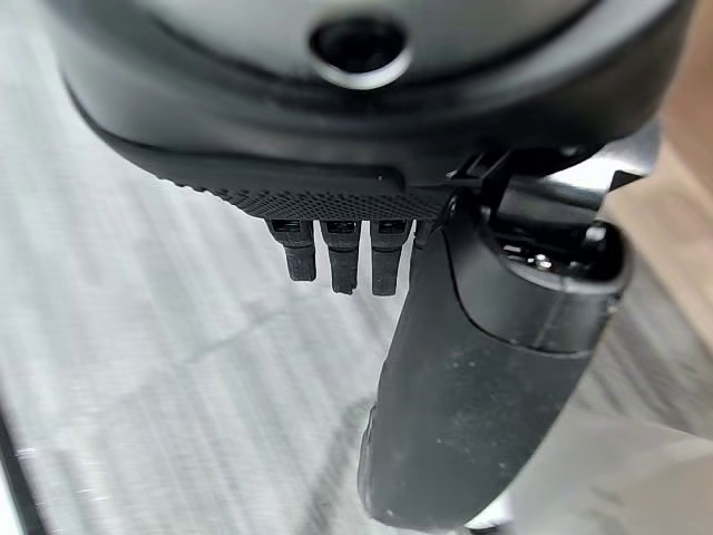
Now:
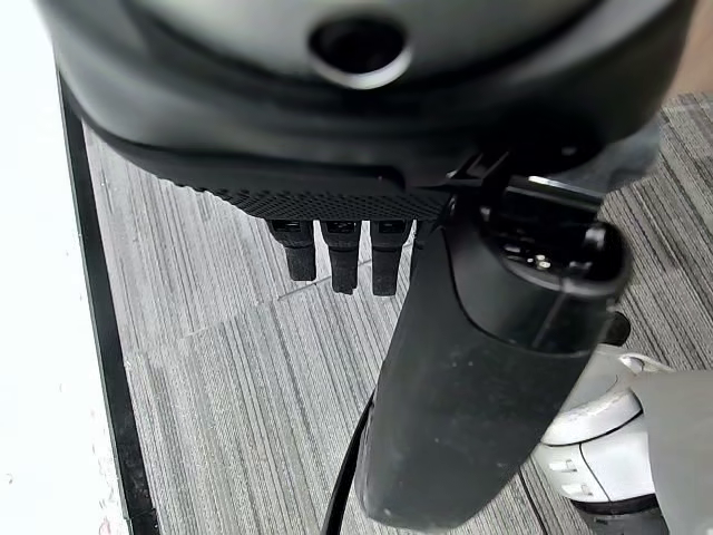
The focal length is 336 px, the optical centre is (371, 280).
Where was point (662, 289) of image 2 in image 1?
hidden
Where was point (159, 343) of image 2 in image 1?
[57, 425]
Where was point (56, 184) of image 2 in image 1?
out of view
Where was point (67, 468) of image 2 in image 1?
out of view
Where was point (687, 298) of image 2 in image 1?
hidden
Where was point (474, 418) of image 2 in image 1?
on the gripper
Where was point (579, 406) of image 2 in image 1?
hidden
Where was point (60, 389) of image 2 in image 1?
out of view
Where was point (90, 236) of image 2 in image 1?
out of view
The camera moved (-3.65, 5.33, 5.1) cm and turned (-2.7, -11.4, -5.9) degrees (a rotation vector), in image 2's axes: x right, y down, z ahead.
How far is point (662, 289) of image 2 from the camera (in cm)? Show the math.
Match in image 1: hidden, so can't triangulate
Depth by eye ~ 51.1 cm
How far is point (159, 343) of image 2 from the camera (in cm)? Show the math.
Match in image 1: (57, 425)
Lens distortion: small
Corrected for the turn = (57, 425) rotated by (2.7, 11.4, 5.9) degrees = (157, 363)
Shift in y = 363 - 343 = 20 px
Pixels from centre = 363 - 280 = 83 px
Depth = (focal length * move down - pixels from centre * move ahead) / shift = (336 * 5.33 - 83 * 5.1) / 20 = (1790.88 - 423.3) / 20 = 1367.58 / 20 = 68.4 cm
